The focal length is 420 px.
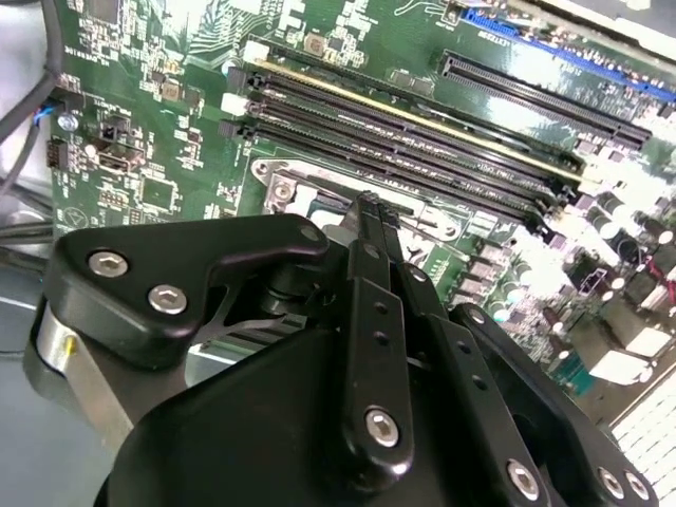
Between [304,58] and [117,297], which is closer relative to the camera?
[117,297]

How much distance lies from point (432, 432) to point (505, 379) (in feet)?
0.116

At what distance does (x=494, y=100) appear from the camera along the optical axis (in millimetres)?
170

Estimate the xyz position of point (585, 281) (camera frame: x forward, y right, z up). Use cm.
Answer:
(20.2, 12.1, -1.5)

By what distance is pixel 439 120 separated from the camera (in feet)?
0.572

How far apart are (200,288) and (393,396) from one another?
0.129 ft

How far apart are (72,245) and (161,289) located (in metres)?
0.017

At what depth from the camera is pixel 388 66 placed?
0.167 meters

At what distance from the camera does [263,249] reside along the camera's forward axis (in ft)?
0.316

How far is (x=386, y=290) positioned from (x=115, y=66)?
153 mm

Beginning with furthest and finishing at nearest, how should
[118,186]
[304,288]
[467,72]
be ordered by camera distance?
1. [118,186]
2. [467,72]
3. [304,288]

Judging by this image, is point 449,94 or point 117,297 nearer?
point 117,297

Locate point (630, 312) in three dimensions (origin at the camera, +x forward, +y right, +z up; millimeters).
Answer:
(204, 144, -30)

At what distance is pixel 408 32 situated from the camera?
0.524 ft

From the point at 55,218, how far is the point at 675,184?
29.7cm

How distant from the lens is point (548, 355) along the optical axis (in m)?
0.242

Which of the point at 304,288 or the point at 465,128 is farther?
the point at 465,128

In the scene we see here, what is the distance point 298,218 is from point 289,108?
3.00 inches

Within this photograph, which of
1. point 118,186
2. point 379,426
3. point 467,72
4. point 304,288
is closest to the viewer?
point 379,426

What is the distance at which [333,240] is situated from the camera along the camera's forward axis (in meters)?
0.126

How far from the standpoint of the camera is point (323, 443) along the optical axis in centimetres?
6.4

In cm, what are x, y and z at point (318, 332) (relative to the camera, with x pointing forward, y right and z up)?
(8.7, -0.4, -1.7)

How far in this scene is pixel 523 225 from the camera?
19.3 centimetres
